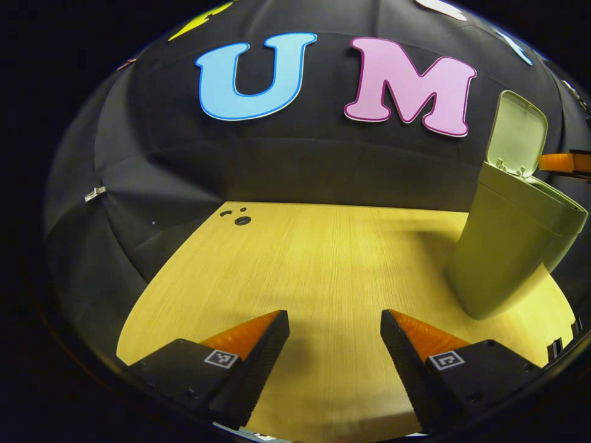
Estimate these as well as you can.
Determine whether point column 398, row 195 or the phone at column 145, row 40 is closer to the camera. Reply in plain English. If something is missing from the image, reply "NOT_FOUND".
NOT_FOUND
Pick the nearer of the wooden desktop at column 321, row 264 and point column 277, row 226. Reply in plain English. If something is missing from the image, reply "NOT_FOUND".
That's the wooden desktop at column 321, row 264.
